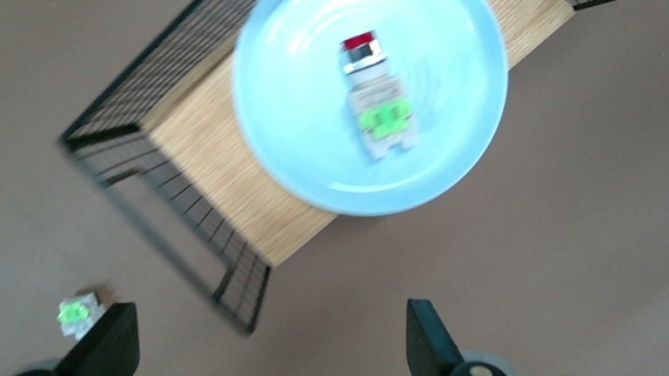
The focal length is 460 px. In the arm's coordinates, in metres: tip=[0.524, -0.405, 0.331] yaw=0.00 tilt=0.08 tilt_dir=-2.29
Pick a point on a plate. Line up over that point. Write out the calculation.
Plate: pixel (278, 87)
Where the gripper would land: (301, 194)
Error right in the picture: about -0.016 m
Error up in the picture: about 0.074 m
Picture right, in the arm's axes = (cos(yaw), sin(yaw)) = (cos(0.00), sin(0.00)) = (1.000, 0.000)
Picture up, in the arm's axes = (-sin(yaw), cos(yaw)) = (0.000, 1.000)
Move = error right * picture right + error up * picture up = -0.016 * (1.000, 0.000) + 0.074 * (0.000, 1.000) = (-0.016, 0.074) m
New position = tip + move = (0.524, -0.405) + (-0.016, 0.074) = (0.508, -0.331) m
Distance to move = sqrt((-0.016)^2 + 0.074^2) = 0.076 m
Lined up already (within 0.02 m)? 0.076 >= 0.02, so no
